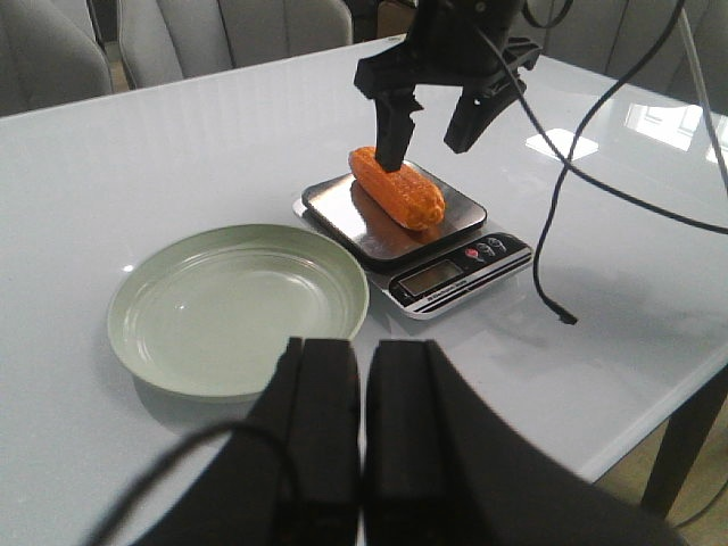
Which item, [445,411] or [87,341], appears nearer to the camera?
[445,411]

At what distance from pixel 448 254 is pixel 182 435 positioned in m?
0.25

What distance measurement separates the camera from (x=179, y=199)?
1.980ft

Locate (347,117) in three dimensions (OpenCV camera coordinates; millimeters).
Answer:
(-24, -182, 779)

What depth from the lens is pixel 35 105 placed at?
971 mm

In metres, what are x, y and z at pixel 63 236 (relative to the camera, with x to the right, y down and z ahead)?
(-0.293, -0.011, 0.546)

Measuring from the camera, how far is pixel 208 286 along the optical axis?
47.3cm

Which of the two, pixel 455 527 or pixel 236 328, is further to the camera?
pixel 236 328

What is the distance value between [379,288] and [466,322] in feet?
0.25

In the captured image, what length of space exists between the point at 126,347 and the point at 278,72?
0.64 meters

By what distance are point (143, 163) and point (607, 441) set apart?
56.7cm

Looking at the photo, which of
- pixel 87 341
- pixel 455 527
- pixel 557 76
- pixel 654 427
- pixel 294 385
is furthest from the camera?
pixel 557 76

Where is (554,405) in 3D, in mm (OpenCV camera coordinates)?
(132, 110, 390)

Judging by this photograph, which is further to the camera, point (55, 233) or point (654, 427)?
point (55, 233)

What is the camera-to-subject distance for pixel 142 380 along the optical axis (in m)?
0.40

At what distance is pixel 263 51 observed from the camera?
1.21m

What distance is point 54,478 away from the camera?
1.124 ft

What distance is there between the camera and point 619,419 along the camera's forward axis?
1.253 ft

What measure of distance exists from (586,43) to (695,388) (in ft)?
2.84

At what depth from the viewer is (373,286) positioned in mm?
455

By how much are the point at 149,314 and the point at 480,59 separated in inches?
12.14

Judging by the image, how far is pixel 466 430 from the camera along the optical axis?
7.8 cm

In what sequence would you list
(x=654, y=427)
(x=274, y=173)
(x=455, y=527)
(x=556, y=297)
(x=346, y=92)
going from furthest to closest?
(x=346, y=92) > (x=274, y=173) > (x=556, y=297) > (x=654, y=427) > (x=455, y=527)
